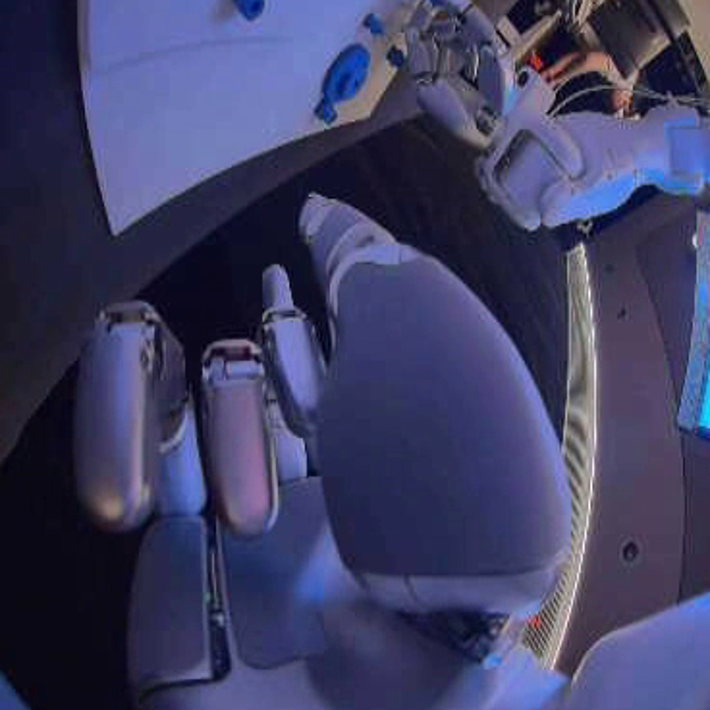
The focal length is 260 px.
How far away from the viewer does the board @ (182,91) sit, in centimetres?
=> 10.3cm, roughly.
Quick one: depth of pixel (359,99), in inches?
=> Roughly 11.6in.
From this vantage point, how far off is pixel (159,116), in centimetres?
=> Depth: 10.3cm.
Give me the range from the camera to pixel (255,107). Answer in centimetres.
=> It's roughly 16.7cm from the lens.
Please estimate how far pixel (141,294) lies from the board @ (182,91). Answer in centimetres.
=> It's about 20.1cm.
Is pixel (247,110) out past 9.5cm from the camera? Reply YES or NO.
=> YES
